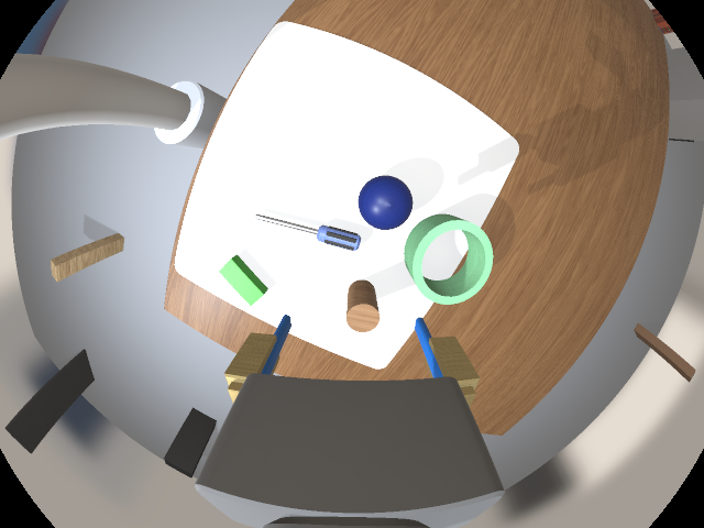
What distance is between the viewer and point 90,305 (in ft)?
4.052

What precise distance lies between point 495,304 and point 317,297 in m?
0.258

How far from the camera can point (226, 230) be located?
11.30 inches

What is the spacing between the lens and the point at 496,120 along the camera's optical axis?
0.239 m

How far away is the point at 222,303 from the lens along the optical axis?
12.76 inches

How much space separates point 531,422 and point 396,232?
265.5 centimetres

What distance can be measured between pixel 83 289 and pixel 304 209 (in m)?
2.428

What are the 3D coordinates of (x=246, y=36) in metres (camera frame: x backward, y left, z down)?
(-0.734, 0.493, -1.066)

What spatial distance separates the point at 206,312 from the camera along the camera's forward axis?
331 mm

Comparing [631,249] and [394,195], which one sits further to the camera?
[631,249]

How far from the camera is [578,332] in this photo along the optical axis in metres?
0.345

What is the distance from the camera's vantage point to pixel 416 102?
23.6 cm

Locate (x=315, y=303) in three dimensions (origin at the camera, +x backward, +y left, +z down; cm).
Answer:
(-31.8, 4.8, 5.1)

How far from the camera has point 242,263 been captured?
0.968 ft

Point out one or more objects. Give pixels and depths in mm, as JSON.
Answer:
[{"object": "block", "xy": [243, 279], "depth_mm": 288}, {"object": "ball", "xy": [385, 202], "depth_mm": 221}, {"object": "screwdriver", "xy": [322, 234], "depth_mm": 269}, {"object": "cylinder", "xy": [362, 307], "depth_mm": 247}]

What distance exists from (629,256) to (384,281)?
1.857 feet
